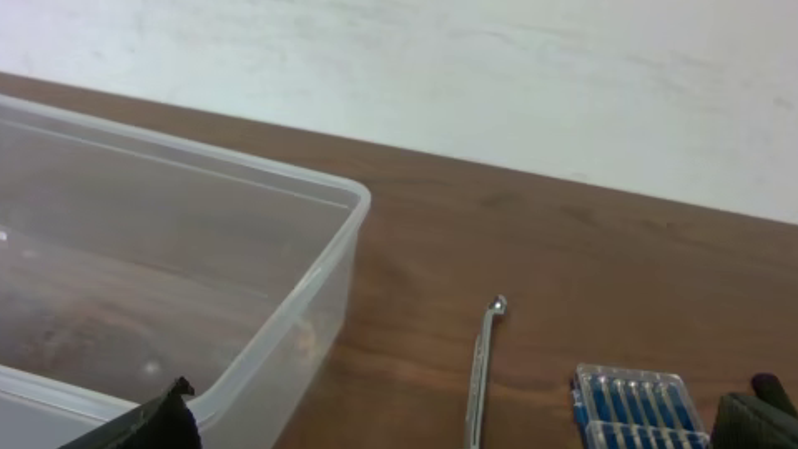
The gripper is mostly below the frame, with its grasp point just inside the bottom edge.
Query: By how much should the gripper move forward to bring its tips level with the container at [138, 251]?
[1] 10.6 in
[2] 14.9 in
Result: 1
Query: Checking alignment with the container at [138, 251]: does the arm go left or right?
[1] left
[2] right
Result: 1
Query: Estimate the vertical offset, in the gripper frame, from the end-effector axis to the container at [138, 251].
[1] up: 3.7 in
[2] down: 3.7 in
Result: 2
